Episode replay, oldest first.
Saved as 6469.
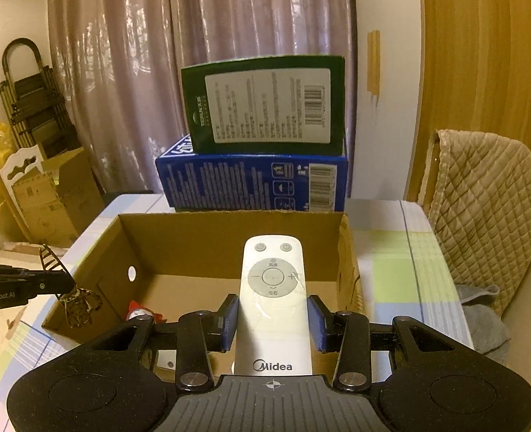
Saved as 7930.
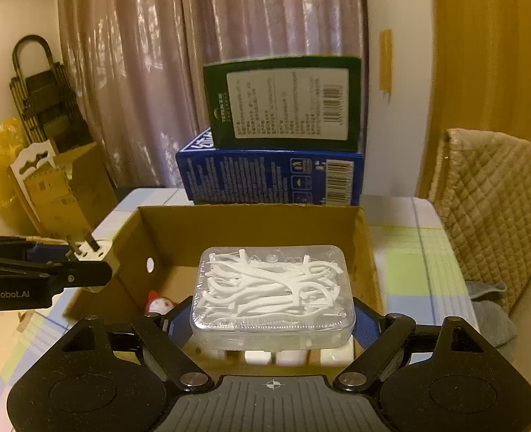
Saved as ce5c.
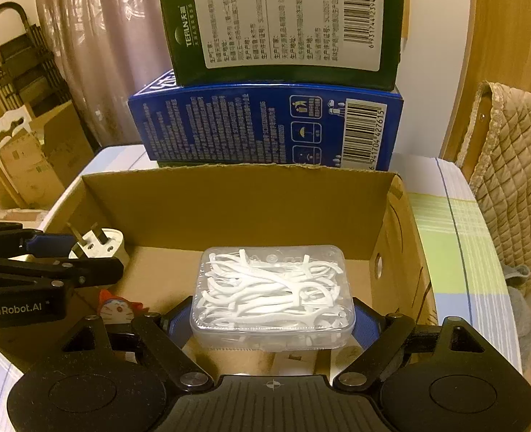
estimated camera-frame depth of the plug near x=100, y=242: 176 millimetres
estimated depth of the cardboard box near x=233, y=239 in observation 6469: 370 millimetres
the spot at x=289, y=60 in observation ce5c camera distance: 200 millimetres
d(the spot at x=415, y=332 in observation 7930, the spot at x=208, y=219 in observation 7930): 338 millimetres
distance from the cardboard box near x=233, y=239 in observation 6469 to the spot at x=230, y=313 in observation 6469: 262 millimetres
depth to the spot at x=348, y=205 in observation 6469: 572 millimetres
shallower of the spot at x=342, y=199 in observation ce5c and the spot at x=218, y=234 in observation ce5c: the spot at x=342, y=199 in observation ce5c
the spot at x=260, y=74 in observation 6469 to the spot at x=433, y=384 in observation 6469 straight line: 320 millimetres
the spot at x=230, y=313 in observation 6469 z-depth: 110 millimetres
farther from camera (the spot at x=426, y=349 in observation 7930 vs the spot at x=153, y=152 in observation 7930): the spot at x=153, y=152 in observation 7930
